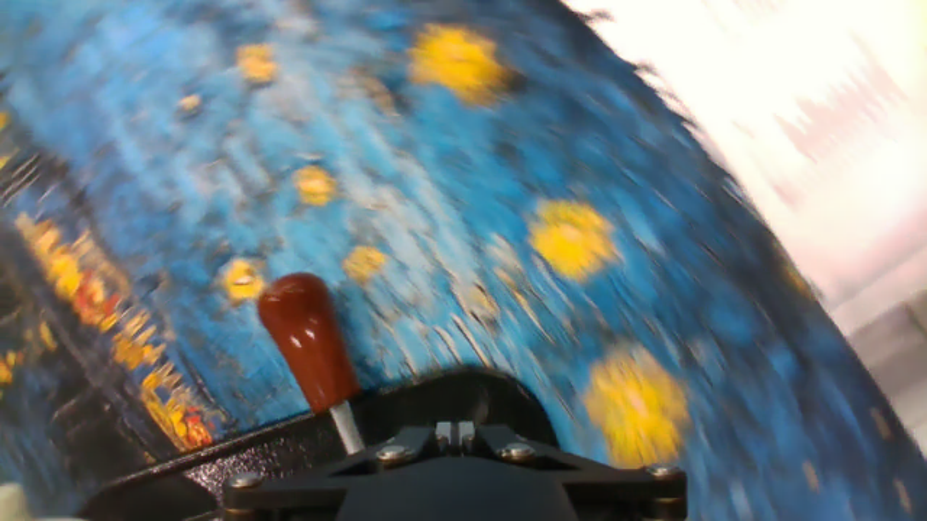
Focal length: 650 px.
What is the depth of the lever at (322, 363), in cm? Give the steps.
True span ≈ 3.0 cm
Edges: (293, 374), (347, 354)
Span in pixels = sqrt((347 - 293)^2 + (374 - 354)^2) = 58 px
Distance = focal length * true span / span in pixels = 650 * 3.0 / 58 = 33.6 cm
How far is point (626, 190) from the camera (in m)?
0.384
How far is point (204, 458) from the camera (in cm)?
38.3
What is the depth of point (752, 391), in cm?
38.0
